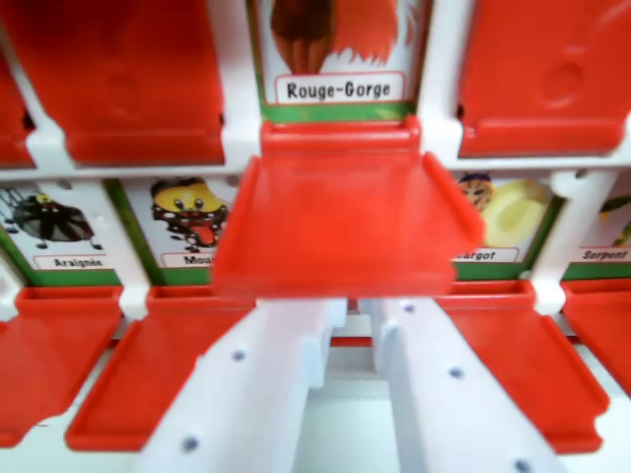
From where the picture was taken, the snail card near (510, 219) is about 7 centimetres away.
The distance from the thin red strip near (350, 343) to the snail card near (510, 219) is 5 centimetres.
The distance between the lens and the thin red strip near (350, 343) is 9 centimetres.
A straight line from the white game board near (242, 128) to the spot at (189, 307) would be 5 centimetres long.
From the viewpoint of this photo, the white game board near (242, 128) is 6 centimetres away.
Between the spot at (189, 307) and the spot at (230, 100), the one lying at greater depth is the spot at (189, 307).
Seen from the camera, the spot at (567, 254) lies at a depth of 7 centimetres.
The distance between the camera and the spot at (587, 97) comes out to 5 centimetres.
